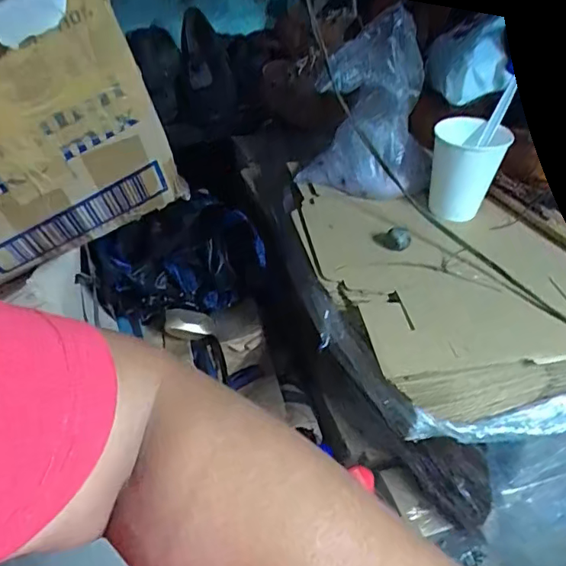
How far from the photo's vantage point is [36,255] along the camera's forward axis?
1.493 feet

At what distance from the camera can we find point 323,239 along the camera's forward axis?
526mm

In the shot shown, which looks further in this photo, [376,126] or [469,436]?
[376,126]

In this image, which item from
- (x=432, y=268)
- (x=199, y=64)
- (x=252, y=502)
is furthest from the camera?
(x=199, y=64)

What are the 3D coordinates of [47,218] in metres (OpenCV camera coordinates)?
(-0.190, -0.052, 0.428)

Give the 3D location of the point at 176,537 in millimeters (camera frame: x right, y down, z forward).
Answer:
(-40, 97, 197)

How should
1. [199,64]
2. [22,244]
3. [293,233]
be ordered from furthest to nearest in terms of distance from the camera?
[199,64]
[293,233]
[22,244]

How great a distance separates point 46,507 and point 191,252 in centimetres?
39.1

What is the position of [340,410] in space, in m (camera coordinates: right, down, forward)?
(0.075, 0.166, 0.683)

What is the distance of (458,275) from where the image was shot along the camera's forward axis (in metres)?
0.492

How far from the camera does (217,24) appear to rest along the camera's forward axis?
0.941 metres

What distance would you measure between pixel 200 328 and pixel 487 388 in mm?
290

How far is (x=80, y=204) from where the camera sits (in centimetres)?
43.7

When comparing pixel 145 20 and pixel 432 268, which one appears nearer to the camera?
pixel 432 268

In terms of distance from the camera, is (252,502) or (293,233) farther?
(293,233)

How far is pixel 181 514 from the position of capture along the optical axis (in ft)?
0.648

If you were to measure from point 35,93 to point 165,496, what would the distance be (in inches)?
11.22

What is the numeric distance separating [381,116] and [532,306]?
0.816ft

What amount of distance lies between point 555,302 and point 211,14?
0.730 m

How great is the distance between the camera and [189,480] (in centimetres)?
19.9

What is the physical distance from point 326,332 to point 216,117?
1.629ft

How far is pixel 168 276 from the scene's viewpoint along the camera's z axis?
22.26 inches

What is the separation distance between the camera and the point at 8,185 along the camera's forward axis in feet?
1.273
